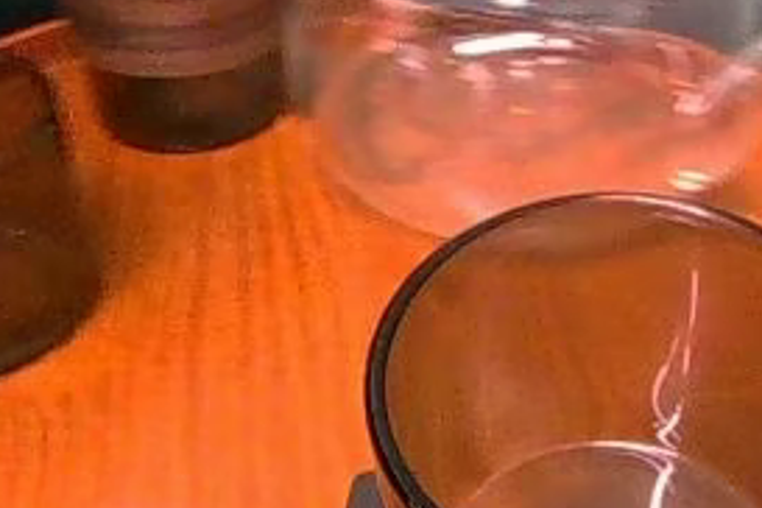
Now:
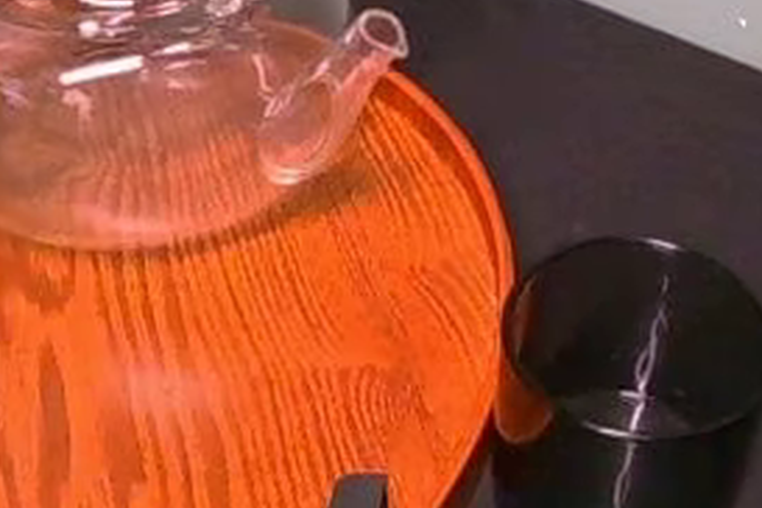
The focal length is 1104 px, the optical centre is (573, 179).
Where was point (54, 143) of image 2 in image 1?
[445, 120]
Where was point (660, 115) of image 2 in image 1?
out of view
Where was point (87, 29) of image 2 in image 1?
out of view
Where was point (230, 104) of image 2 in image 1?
[637, 94]
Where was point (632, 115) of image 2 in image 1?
out of view
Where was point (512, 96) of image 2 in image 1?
out of view
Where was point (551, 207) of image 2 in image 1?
out of view
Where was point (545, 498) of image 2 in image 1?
out of view
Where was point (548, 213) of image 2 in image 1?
out of view
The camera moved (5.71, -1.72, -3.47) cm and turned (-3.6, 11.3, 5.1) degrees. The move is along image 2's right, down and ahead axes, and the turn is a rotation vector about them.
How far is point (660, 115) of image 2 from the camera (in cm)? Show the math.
Same point in image 1: out of view, so can't triangulate
Estimated depth ≈ 43.4 cm
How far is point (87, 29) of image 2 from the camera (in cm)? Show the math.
Same point in image 1: out of view, so can't triangulate
Estimated depth ≈ 30.5 cm
